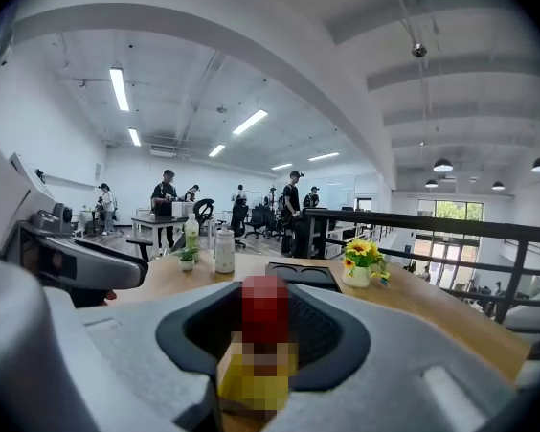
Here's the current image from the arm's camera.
real distance the spot at pixel (x=205, y=107) to the spot at pixel (x=299, y=241):
3.99 meters
camera range to the spot at pixel (x=358, y=161):
4.62 meters
Euclidean distance the spot at pixel (x=371, y=99) to the spot at pixel (x=264, y=192):
5.05 meters
farther one between the spot at pixel (x=371, y=99) and the spot at pixel (x=162, y=272):
the spot at pixel (x=371, y=99)
depth of the spot at pixel (x=205, y=107):
3.07 meters
